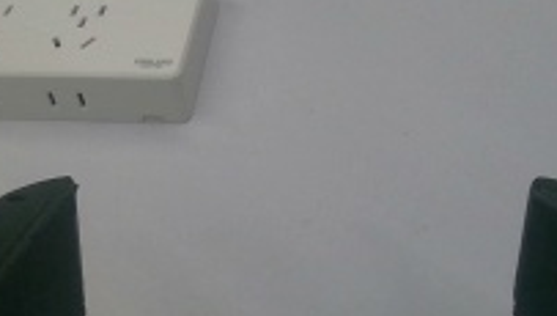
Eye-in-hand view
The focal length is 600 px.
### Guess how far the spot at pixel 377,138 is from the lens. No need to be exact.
24 centimeters.

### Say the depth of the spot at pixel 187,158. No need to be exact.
23 centimeters.

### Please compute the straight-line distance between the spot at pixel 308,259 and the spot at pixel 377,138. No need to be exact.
6 centimeters.

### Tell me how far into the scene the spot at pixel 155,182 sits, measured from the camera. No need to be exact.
22 centimeters.

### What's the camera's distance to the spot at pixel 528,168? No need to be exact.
22 centimeters.

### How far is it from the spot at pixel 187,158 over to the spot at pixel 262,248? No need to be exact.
5 centimeters.

